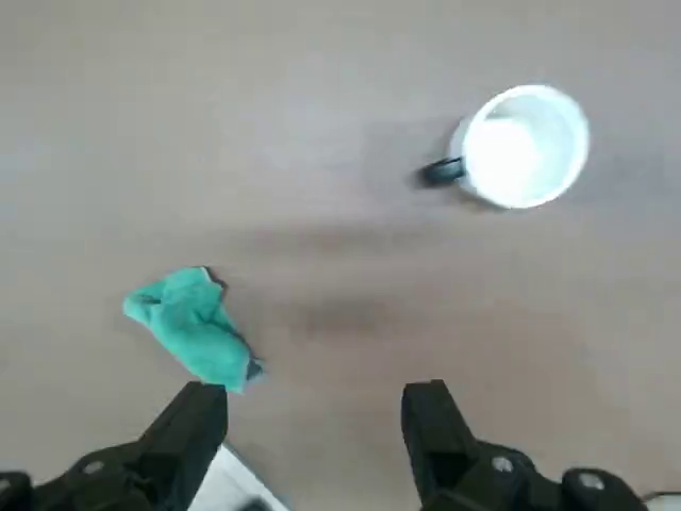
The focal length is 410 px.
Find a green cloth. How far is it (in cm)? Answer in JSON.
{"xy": [181, 308], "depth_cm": 41.2}
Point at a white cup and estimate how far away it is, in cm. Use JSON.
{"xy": [518, 151], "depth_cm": 39.3}
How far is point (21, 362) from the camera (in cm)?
45.5
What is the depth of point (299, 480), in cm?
48.4
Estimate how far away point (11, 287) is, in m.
0.438
